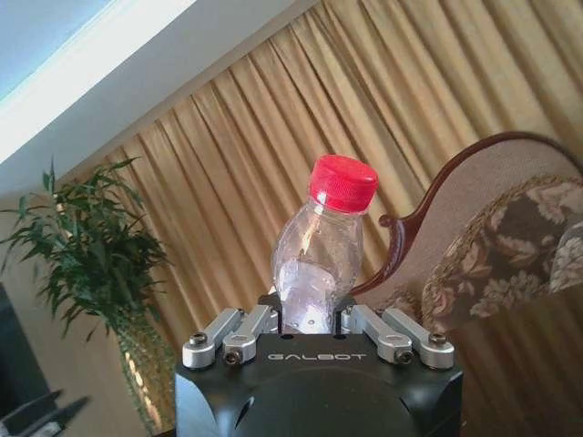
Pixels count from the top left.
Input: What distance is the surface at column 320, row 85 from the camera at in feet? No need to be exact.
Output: 7 ft.
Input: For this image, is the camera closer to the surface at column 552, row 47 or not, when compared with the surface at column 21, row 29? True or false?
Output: False.
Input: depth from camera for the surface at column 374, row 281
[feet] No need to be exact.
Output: 6 ft.
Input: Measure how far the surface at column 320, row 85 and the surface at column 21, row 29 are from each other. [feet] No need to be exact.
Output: 5 ft.
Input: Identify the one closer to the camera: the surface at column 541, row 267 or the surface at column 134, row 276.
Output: The surface at column 541, row 267.
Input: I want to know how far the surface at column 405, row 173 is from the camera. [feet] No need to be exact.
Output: 7 ft.
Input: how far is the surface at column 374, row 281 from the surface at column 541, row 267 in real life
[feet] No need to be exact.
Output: 2 ft.
